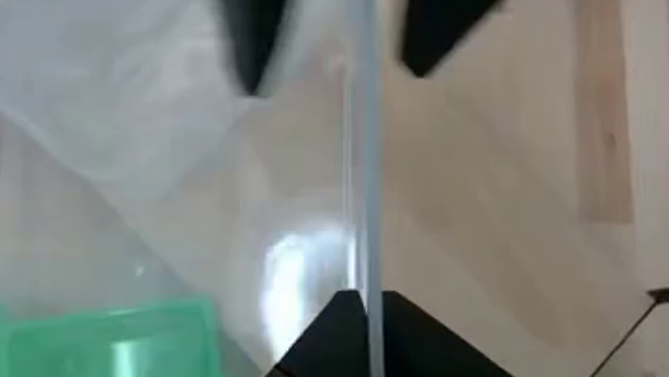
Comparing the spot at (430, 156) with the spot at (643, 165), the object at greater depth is the spot at (643, 165).
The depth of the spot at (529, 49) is 0.453m.
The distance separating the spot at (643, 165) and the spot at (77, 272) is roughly 0.394m.
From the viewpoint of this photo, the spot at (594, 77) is 0.453m away.
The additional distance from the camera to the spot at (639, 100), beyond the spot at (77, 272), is 0.076m.
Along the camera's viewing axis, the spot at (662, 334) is 0.409m out.
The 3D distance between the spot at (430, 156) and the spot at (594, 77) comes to 0.163m.
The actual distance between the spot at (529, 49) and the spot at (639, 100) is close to 0.089m.
